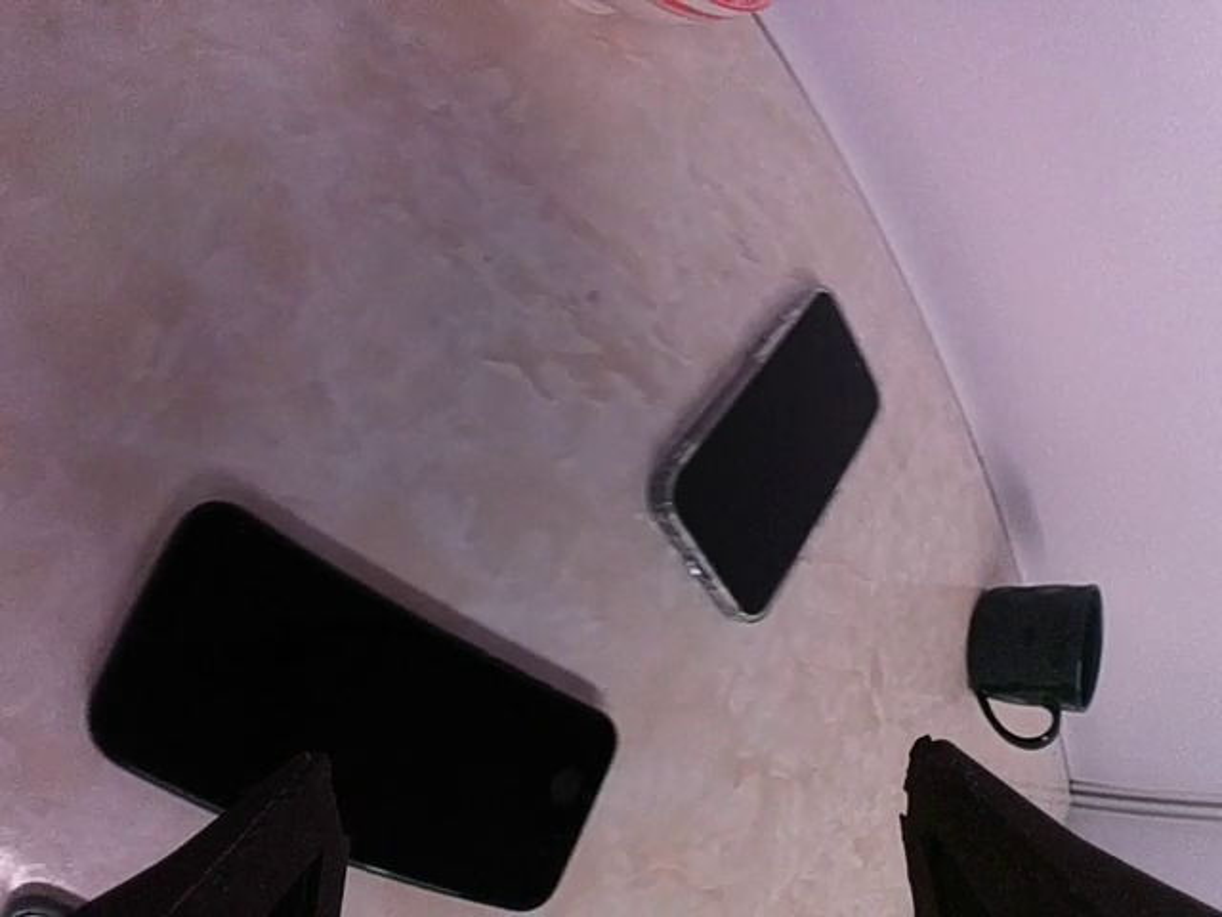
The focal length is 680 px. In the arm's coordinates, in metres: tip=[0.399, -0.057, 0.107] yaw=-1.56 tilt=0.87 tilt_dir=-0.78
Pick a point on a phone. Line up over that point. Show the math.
Phone: at (256, 658)
Going straight down, the gripper lands at: (393, 687)
Error right in the picture ≈ -0.036 m
Error up in the picture ≈ 0.010 m
Picture right, in the arm's axes = (cos(yaw), sin(yaw)) = (cos(-1.56), sin(-1.56)) = (0.011, -1.000)
Picture up, in the arm's axes = (-sin(yaw), cos(yaw)) = (1.000, 0.011)
Move = error right × picture right + error up × picture up = -0.036 × (0.011, -1.000) + 0.010 × (1.000, 0.011) = (0.010, 0.036) m
Target = tip + move = (0.399, -0.057) + (0.010, 0.036) = (0.409, -0.021) m
Length of the move = √(0.010² + 0.036²) = 0.037 m
Lined up already (within 0.02 m)? 0.037 ≥ 0.02, so no
